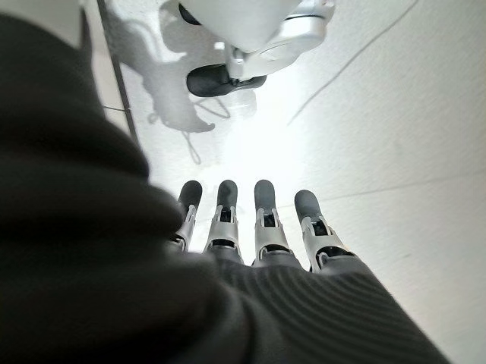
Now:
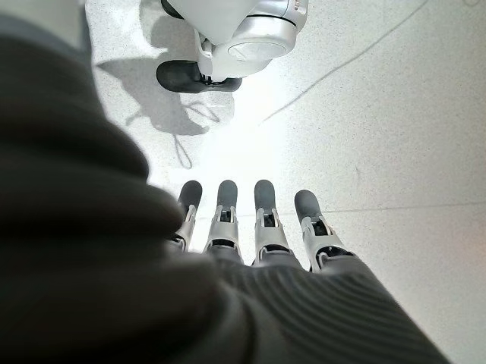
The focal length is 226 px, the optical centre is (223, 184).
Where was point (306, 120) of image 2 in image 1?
[337, 101]
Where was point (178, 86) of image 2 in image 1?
[207, 92]
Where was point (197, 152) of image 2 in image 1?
[232, 150]
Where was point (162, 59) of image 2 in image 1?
[189, 66]
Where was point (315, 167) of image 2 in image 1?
[352, 147]
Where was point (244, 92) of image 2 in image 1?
[271, 85]
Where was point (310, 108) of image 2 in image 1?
[340, 89]
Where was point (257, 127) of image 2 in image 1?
[287, 117]
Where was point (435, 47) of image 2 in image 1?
out of view
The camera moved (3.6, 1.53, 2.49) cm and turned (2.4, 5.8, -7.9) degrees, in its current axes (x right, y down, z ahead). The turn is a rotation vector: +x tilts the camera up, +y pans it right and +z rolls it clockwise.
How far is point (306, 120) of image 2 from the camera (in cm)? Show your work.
In image 1: (337, 101)
Lens distortion: small
With the camera's turn undone = (337, 101) rotated by (-2.4, -5.8, 7.9) degrees = (317, 129)
Disparity in x = 317 - 306 = 11 px
Pixels from centre = 317 - 223 = 94 px
Depth = (focal length · move right - pixels from centre · move ahead) / disparity = (226 · 3.6 - 94 · 2.49) / 11 = (813.6 - 234.06) / 11 = 579.54 / 11 = 52.7 cm
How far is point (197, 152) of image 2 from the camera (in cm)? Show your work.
In image 1: (232, 150)
Lens distortion: small
With the camera's turn undone = (232, 150) rotated by (-2.4, -5.8, 7.9) degrees = (213, 160)
Disparity in x = 213 - 197 = 16 px
Pixels from centre = 213 - 223 = -10 px
Depth = (focal length · move right - pixels from centre · move ahead) / disparity = (226 · 3.6 - (-10) · 2.49) / 16 = (813.6 - (-24.9)) / 16 = 838.5 / 16 = 52.4 cm
